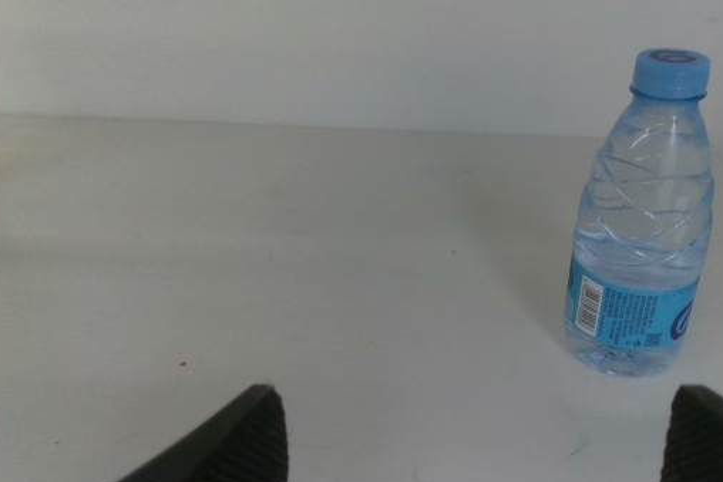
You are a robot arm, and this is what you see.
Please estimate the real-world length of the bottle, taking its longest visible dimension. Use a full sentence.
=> The span of the bottle along its longest direction is 16.2 cm.
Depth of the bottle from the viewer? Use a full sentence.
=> The distance from the camera to the bottle is 29.9 cm.
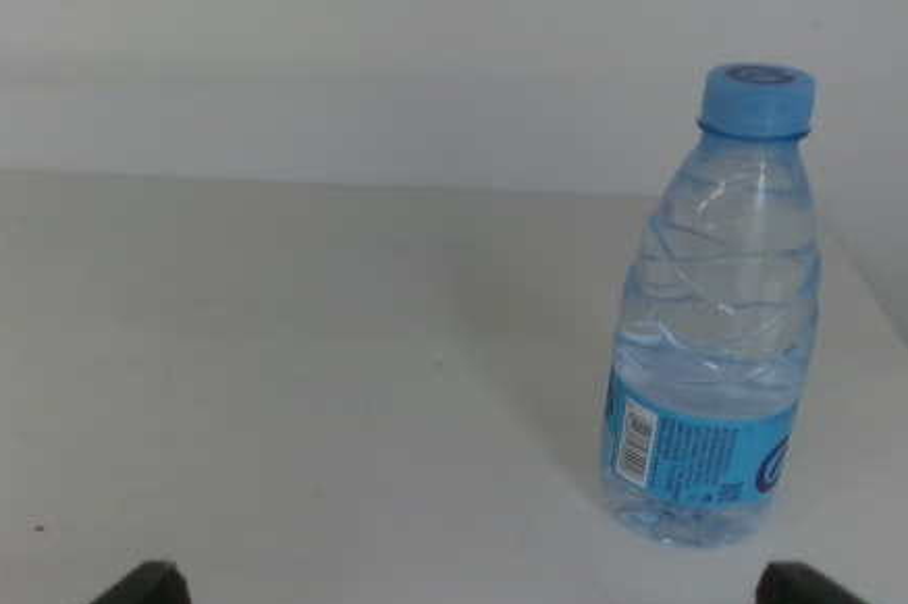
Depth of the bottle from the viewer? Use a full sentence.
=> The distance from the camera to the bottle is 29.4 cm.
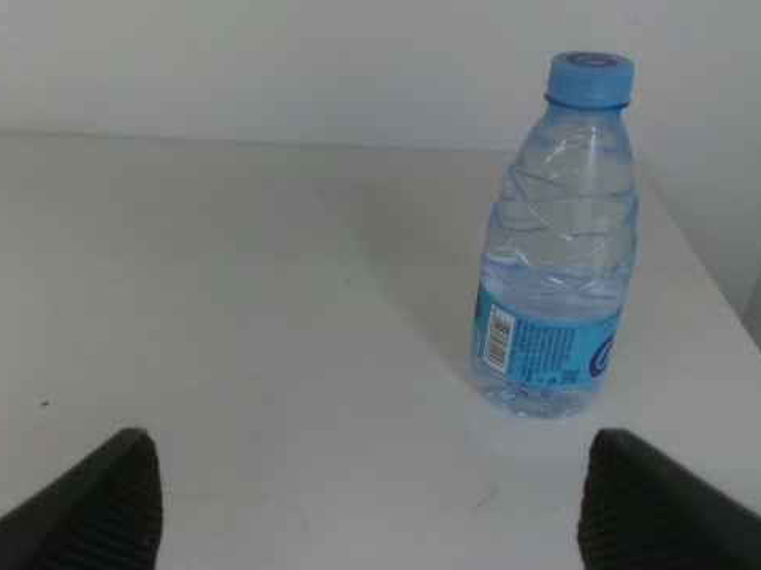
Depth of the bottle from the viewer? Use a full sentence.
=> The distance from the camera to the bottle is 29.5 cm.
